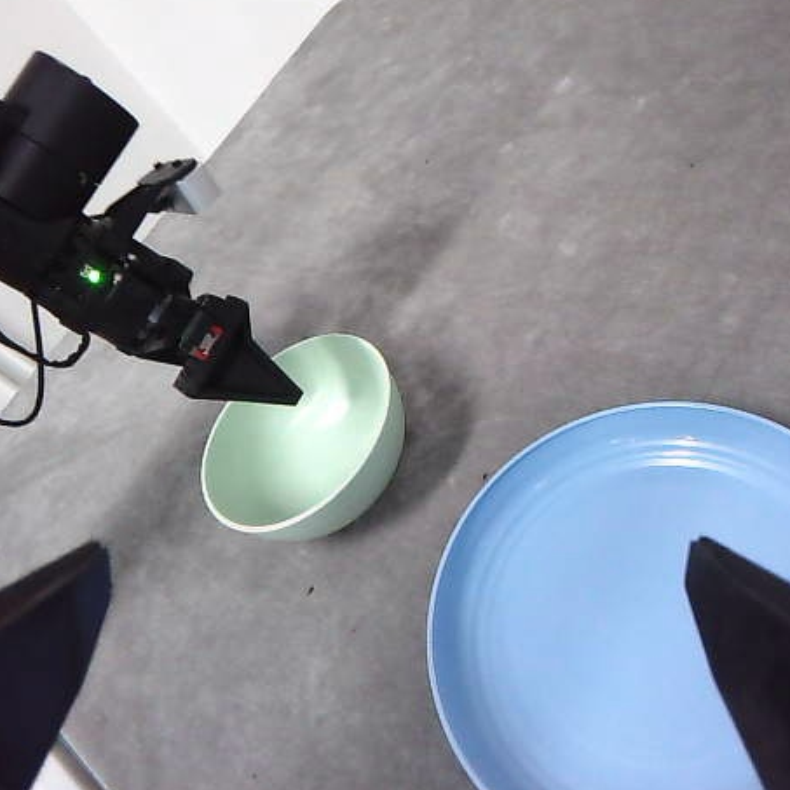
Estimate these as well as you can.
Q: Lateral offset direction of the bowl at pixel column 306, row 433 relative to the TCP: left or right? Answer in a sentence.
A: For alignment with the bowl at pixel column 306, row 433, the direction of travel is left.
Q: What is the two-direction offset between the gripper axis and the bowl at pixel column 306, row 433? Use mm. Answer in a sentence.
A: To center the bowl at pixel column 306, row 433 on the tool axis, the gripper moves 62 millimeters left and 156 millimeters down.
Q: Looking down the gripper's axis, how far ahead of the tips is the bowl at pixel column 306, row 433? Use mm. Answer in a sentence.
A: Depth-wise, along the approach, the bowl at pixel column 306, row 433 lies in front of the fingers by 376 millimeters.
